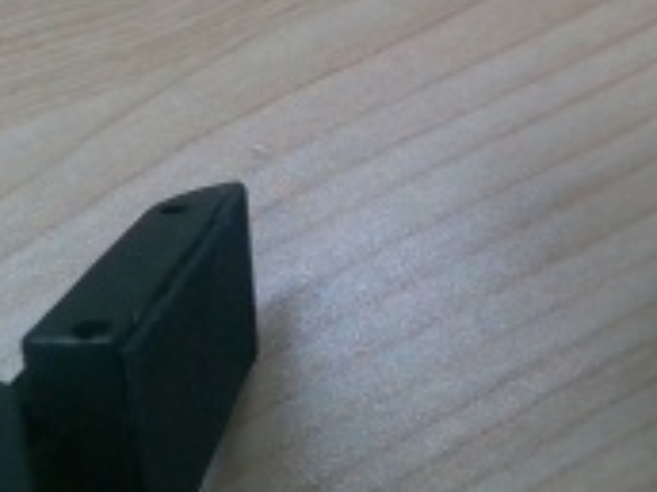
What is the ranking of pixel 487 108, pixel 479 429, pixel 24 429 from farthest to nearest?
1. pixel 487 108
2. pixel 479 429
3. pixel 24 429

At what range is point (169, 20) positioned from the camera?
135mm

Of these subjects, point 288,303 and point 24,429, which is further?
point 288,303

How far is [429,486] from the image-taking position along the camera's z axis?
10.0 cm

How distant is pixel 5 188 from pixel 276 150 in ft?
0.127

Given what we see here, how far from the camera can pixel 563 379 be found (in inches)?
4.06

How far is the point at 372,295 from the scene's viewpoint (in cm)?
11.1

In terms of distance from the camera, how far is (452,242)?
11.3 centimetres

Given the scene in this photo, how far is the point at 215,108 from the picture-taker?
0.127m

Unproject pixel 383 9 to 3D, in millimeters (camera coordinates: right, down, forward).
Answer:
(9, -38, 132)

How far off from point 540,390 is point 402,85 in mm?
51

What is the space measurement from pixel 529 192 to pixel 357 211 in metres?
0.024

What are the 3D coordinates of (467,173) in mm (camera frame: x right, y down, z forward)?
(20, -10, 117)

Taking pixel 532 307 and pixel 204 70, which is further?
pixel 204 70

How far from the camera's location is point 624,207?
0.113 metres

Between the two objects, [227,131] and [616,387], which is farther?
[227,131]

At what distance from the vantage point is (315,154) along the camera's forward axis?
0.122m

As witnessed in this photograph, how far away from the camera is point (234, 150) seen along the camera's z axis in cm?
12.3

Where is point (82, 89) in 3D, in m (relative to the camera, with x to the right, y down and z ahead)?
(-0.037, -0.024, 0.131)

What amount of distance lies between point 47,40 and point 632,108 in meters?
0.092

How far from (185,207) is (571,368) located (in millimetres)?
52

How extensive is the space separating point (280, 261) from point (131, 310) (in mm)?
46

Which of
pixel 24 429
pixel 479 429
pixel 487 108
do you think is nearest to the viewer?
pixel 24 429
